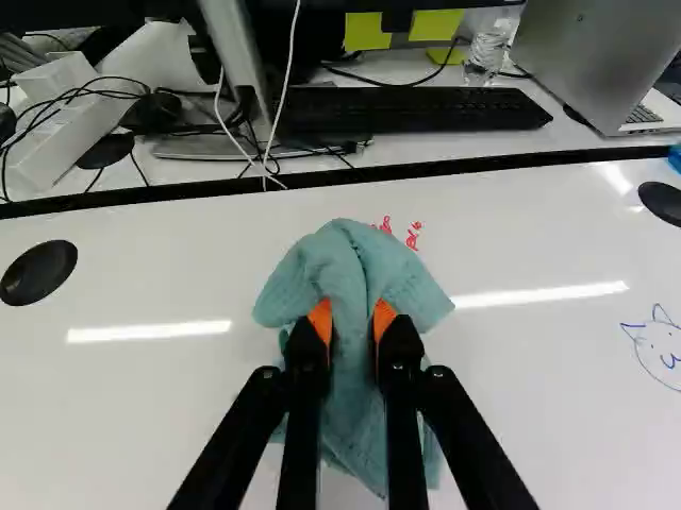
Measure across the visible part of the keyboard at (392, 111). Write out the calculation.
Actual span ≈ 42.4 cm
Edges: (282, 112), (544, 110)
Apparent span = √((544 − 282)² + (112 − 110)²) = 262 px
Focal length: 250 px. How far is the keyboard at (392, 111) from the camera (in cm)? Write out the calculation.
Distance = focal length × actual span / apparent span = 250 × 42.4 / 262 = 40.5 cm
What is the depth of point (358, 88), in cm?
43.7
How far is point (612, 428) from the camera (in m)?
0.208
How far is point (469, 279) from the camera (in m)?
0.282
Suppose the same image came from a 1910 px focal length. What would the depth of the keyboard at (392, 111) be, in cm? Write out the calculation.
Distance = focal length × actual span / apparent span = 1910 × 42.4 / 262 = 309.1 cm
